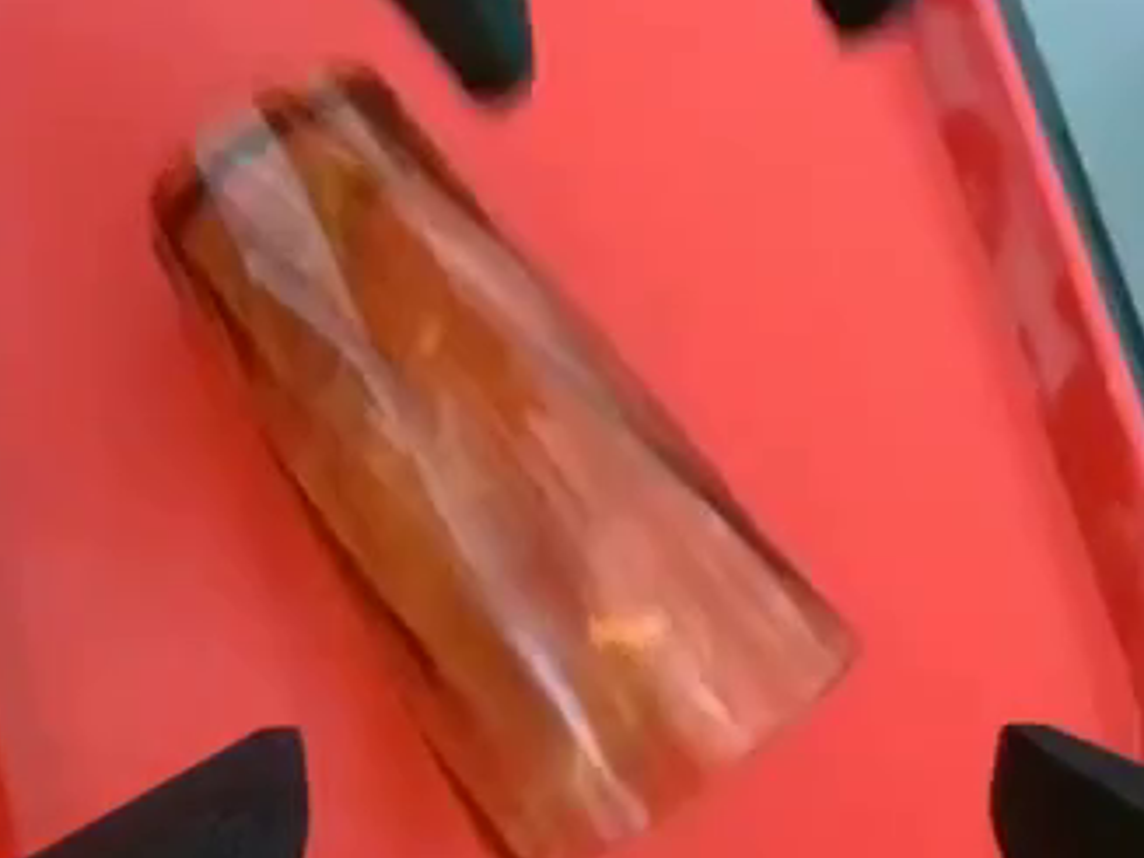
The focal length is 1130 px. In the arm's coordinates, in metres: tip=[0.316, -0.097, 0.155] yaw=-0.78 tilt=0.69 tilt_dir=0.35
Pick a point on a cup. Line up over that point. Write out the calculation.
Cup: pixel (502, 467)
Going straight down, the gripper lands at: (350, 826)
Offset right in the picture ≈ 0.010 m
Offset up in the picture ≈ 0.057 m
Picture right, in the arm's axes = (cos(yaw), sin(yaw)) = (cos(-0.78), sin(-0.78)) = (0.711, -0.703)
Picture up, in the arm's axes = (-sin(yaw), cos(yaw)) = (0.703, 0.711)
Move = offset right × picture right + offset up × picture up = 0.010 × (0.711, -0.703) + 0.057 × (0.703, 0.711) = (0.047, 0.033) m
Target = tip + move = (0.316, -0.097) + (0.047, 0.033) = (0.363, -0.064) m
Distance to move = √(0.047² + 0.033²) = 0.057 m
Lined up to begin with (within 0.02 m)? 0.057 ≥ 0.02, so no
